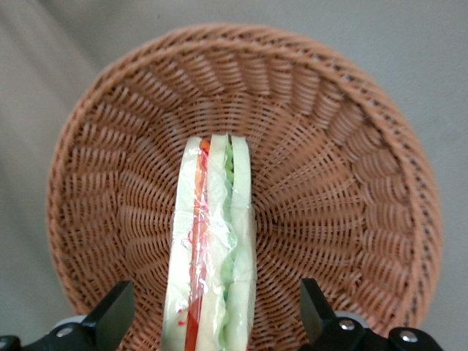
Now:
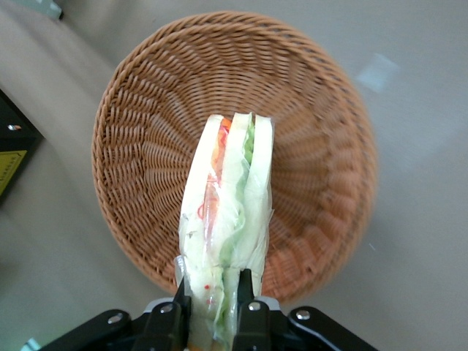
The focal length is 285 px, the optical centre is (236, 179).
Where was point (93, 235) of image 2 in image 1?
[37, 273]
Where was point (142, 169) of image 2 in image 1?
[117, 204]
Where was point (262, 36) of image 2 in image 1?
[314, 70]
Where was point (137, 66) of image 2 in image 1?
[130, 77]
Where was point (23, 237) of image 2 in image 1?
out of view
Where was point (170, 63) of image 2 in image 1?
[176, 79]
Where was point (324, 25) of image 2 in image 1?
[383, 66]
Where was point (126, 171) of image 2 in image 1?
[95, 206]
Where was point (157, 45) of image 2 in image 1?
[163, 55]
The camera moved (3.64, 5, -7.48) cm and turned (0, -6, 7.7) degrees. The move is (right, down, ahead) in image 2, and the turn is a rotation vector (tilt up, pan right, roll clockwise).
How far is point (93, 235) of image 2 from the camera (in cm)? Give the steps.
Same point in image 1: (37, 273)
Lens distortion: small
Without the rotation = (37, 273) rotated by (0, 6, -7.7) degrees = (92, 290)
Parallax in y = 290 - 235 = 55 px
Pixels from centre = 290 - 179 = 111 px
Depth = (focal length * move down - pixels from centre * move ahead) / parallax = (285 * 5 - 111 * (-7.48)) / 55 = (1425 - (-830.28)) / 55 = 2255.28 / 55 = 41.0 cm
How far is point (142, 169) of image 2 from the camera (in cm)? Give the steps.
Same point in image 1: (117, 204)
Lens distortion: small
Without the rotation = (117, 204) rotated by (0, 6, -7.7) degrees = (155, 216)
Parallax in y = 216 - 169 = 47 px
Pixels from centre = 216 - 179 = 37 px
Depth = (focal length * move down - pixels from centre * move ahead) / parallax = (285 * 5 - 37 * (-7.48)) / 47 = (1425 - (-276.76)) / 47 = 1701.76 / 47 = 36.2 cm
